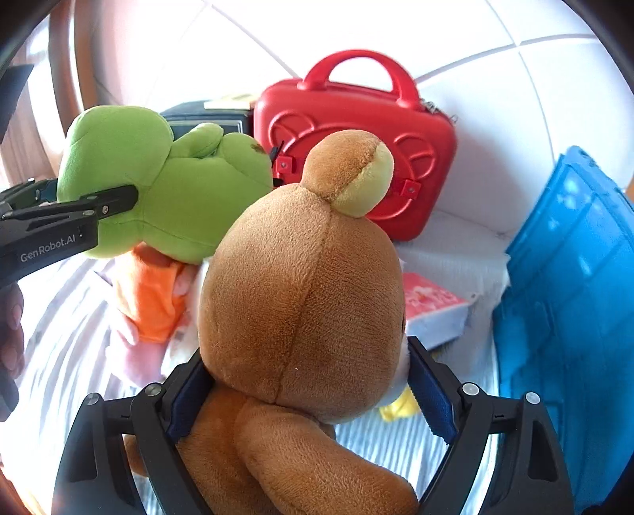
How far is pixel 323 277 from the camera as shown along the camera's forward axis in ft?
0.24

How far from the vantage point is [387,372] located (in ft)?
0.27

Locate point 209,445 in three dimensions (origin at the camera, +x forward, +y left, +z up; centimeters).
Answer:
(6.3, 3.5, -6.0)

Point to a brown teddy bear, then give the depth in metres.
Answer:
(301, 293), 0.072 metres

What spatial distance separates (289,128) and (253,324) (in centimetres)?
30.3

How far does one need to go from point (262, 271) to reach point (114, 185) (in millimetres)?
143

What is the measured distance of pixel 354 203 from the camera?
0.263 ft

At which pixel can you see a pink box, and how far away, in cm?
(432, 313), 22.6 cm

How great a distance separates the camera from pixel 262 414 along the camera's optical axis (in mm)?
72

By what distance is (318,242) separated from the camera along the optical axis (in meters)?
0.08

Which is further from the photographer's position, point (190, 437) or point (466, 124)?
point (466, 124)

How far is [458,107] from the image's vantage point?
0.33 meters

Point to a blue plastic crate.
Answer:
(563, 301)

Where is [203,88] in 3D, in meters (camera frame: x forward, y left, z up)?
(0.407, 0.250, 0.421)

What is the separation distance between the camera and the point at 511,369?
22.0 centimetres

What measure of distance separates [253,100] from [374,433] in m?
0.51

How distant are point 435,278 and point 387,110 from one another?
26.3 cm

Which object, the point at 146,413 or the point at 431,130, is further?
the point at 431,130

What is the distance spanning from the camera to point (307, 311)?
7.2cm
